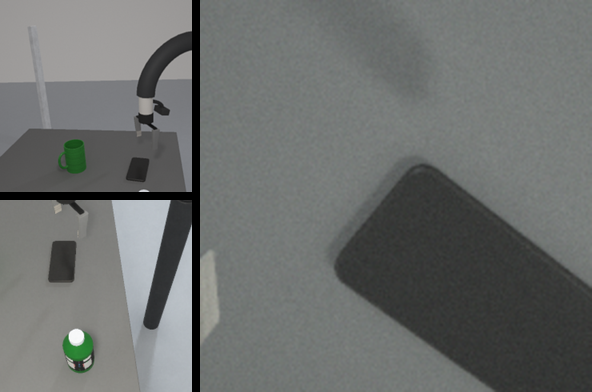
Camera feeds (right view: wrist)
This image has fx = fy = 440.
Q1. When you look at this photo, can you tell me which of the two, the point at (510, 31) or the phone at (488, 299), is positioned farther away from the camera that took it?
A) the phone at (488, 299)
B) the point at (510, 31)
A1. A

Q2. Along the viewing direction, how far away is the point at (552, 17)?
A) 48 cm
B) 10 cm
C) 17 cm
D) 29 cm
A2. C

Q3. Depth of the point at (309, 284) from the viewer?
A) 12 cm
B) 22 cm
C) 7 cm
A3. B

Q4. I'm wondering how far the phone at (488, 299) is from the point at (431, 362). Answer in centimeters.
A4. 5 cm

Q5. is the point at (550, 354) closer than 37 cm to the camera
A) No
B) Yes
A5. B

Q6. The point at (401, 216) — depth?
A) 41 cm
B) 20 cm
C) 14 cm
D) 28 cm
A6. B

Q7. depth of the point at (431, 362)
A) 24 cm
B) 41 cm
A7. A

